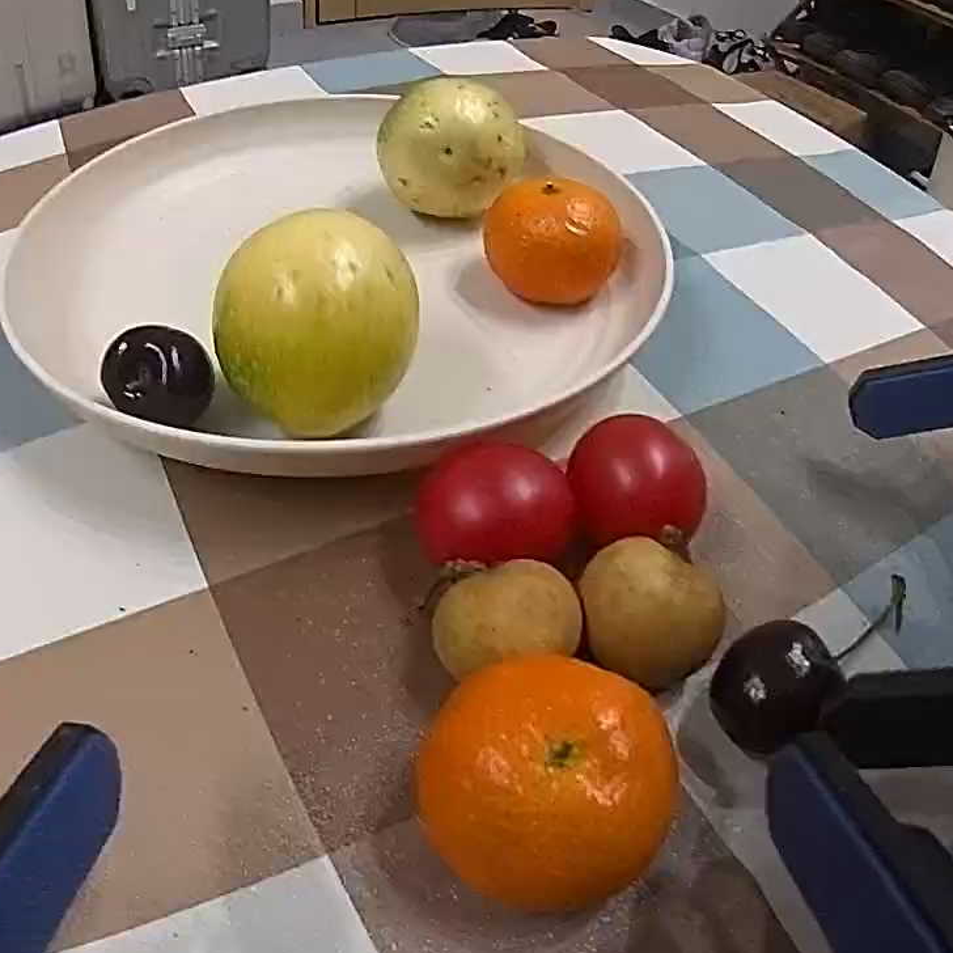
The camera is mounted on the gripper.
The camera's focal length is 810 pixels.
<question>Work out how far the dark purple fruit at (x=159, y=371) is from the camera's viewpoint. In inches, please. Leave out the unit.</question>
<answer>8.2</answer>
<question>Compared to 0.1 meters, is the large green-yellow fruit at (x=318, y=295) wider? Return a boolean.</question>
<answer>false</answer>
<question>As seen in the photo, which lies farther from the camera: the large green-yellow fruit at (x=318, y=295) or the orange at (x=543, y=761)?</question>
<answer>large green-yellow fruit</answer>
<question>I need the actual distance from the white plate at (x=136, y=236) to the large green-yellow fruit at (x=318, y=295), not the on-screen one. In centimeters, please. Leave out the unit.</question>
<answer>15.1</answer>
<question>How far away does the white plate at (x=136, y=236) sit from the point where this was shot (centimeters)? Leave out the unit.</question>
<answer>29.7</answer>
